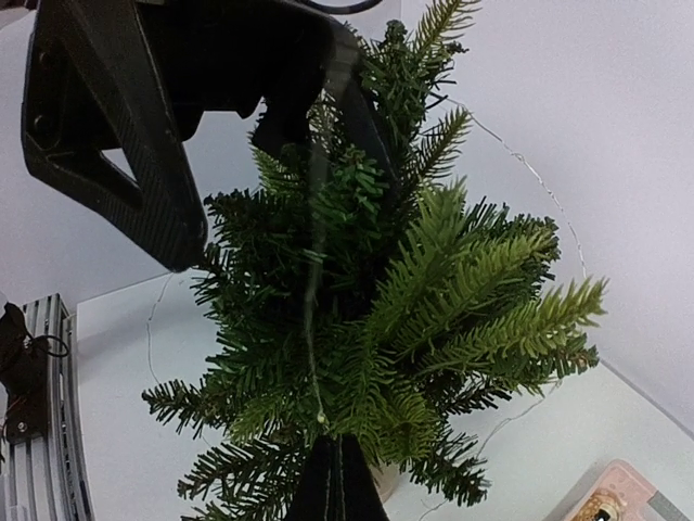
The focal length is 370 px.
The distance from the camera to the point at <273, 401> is 155 mm.
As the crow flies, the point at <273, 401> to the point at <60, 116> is 137 mm.
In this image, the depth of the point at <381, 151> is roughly 130 mm.
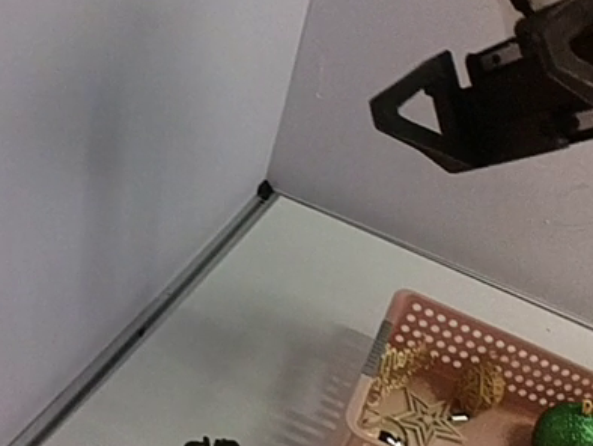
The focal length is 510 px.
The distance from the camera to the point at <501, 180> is 729 mm.
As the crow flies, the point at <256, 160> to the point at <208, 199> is 160 mm.
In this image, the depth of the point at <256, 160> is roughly 750 mm.
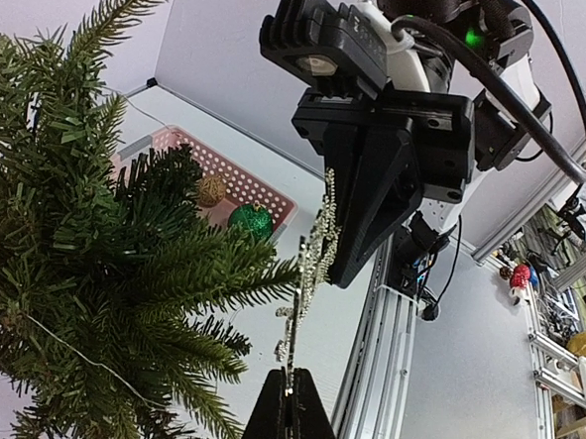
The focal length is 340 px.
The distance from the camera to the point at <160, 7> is 668 mm.
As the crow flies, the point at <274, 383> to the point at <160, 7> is 870 mm.
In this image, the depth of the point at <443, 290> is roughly 691 mm.
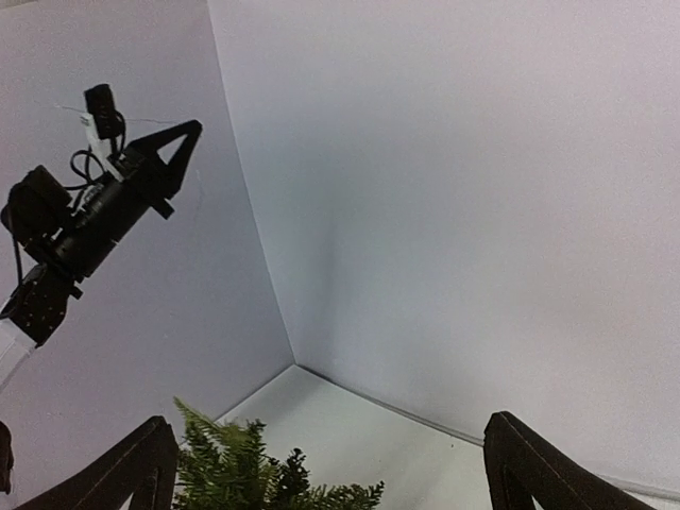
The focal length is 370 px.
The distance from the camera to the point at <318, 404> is 800 mm.
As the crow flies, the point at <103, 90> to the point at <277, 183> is 464 mm.
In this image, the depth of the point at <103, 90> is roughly 265 mm.
